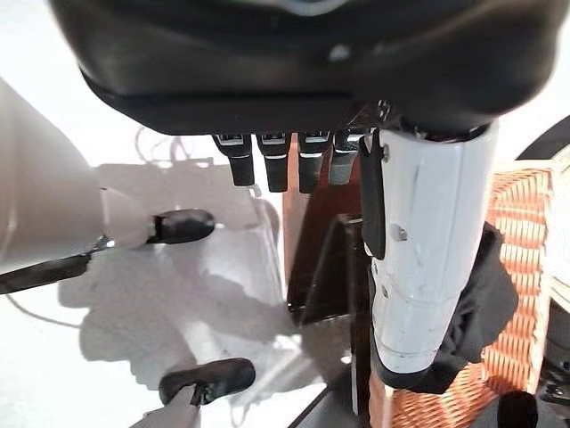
- measured depth of point (537, 265): 33.9 centimetres
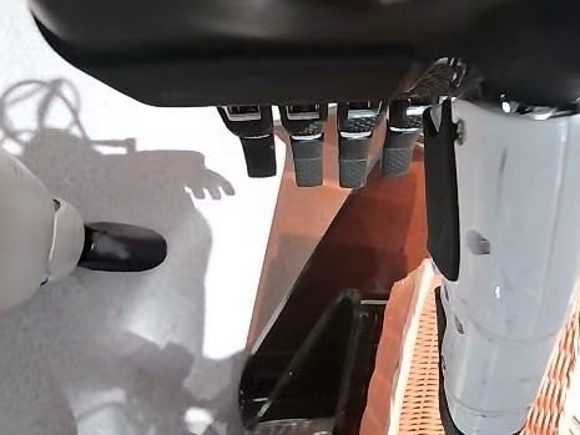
- measured depth of point (72, 395): 52.6 centimetres
